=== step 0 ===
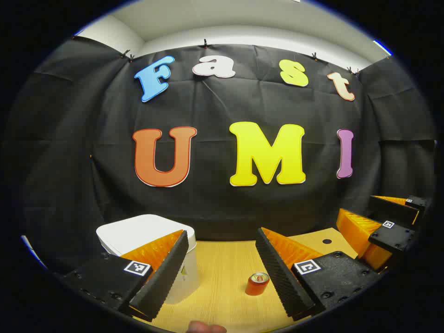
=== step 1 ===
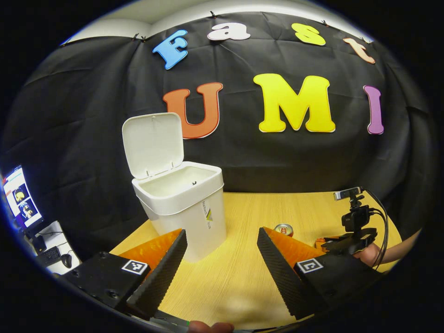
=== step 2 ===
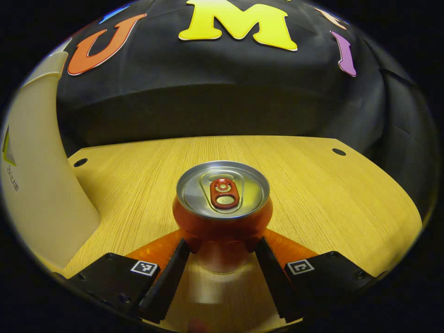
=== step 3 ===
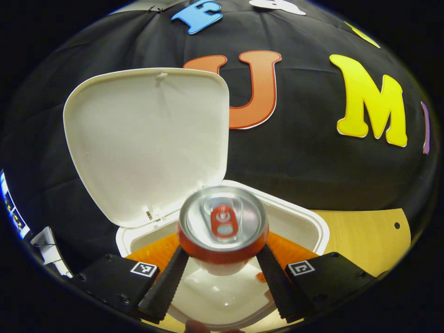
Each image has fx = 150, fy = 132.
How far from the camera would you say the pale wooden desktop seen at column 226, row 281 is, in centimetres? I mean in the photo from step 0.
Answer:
36.4 cm
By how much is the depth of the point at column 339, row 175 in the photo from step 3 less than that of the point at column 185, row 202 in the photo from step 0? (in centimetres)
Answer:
25.0 cm
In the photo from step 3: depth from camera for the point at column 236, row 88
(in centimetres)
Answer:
36.4 cm
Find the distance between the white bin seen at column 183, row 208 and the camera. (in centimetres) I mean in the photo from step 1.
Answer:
28.6 cm
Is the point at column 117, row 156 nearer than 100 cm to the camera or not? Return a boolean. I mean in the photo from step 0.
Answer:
True
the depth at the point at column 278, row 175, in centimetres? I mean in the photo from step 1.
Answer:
65.1 cm
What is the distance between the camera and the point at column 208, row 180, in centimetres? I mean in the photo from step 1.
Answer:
33.2 cm
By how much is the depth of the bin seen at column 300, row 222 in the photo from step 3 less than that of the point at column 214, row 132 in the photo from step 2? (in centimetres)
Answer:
29.7 cm
